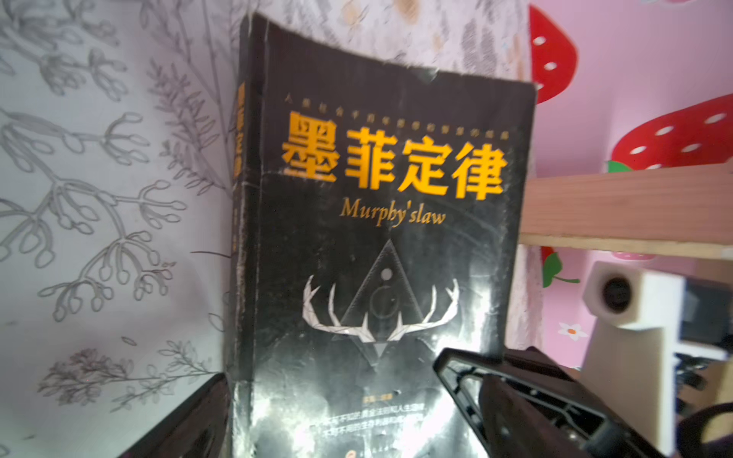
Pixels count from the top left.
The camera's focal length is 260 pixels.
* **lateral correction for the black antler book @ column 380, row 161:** right
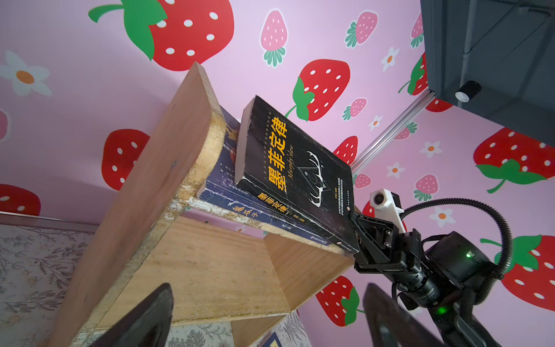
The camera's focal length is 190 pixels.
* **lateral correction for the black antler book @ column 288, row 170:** right
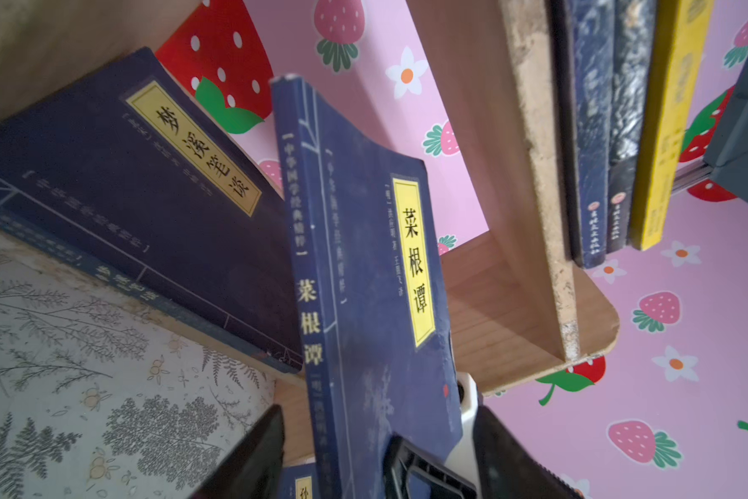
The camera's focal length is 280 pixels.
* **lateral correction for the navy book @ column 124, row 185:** left
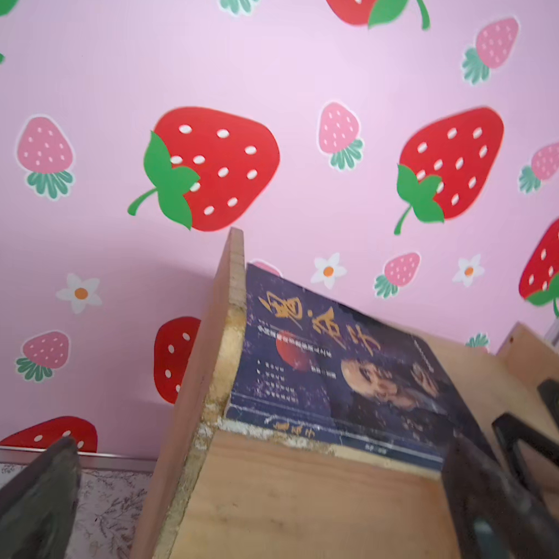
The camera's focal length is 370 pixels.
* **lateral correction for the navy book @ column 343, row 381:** right
